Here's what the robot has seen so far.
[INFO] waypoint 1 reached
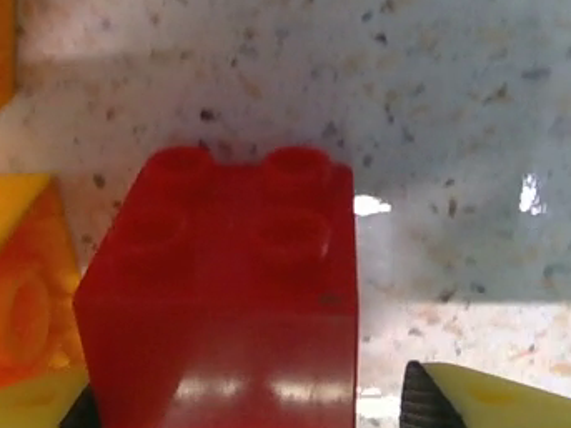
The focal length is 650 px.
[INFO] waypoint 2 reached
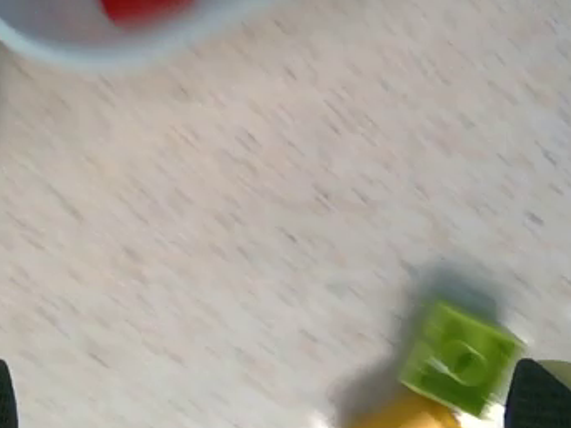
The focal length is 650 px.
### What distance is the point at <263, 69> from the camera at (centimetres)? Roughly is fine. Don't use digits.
twenty-five centimetres

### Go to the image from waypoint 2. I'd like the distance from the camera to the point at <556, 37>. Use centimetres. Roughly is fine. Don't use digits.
twenty-four centimetres

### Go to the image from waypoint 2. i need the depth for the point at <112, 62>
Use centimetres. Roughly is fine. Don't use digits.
eighteen centimetres

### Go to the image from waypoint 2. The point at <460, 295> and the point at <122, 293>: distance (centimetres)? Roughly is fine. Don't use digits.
thirteen centimetres

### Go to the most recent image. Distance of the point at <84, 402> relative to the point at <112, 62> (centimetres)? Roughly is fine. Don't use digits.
fifteen centimetres

